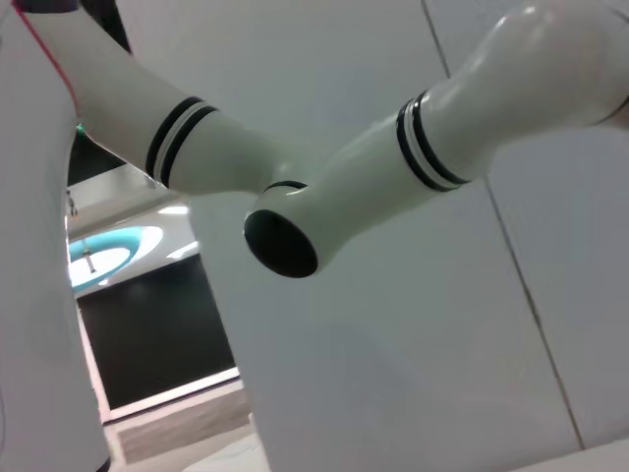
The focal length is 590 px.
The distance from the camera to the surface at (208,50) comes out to 0.740 m.
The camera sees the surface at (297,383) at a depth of 0.742 m.
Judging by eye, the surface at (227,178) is 0.427 m from the camera.
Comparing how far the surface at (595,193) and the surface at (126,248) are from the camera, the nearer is the surface at (595,193).
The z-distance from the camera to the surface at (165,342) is 5.384 m.
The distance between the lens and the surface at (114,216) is 5.227 m.
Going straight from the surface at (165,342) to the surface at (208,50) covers 4.954 m.
